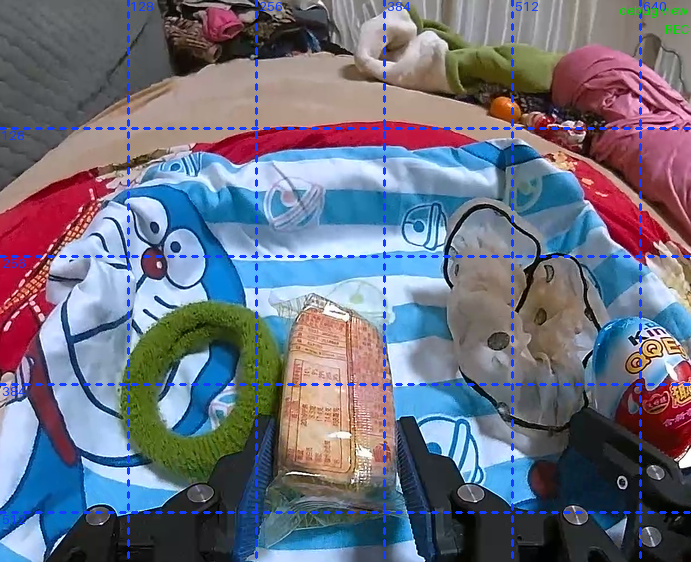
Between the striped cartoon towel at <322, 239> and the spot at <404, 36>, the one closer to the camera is the striped cartoon towel at <322, 239>.
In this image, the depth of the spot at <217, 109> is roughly 52.6 cm.
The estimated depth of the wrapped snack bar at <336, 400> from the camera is 10.7 cm.
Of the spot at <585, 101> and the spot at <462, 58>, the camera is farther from the spot at <462, 58>.
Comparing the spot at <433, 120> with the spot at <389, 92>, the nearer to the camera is the spot at <433, 120>.
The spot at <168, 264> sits 18.6 cm from the camera.
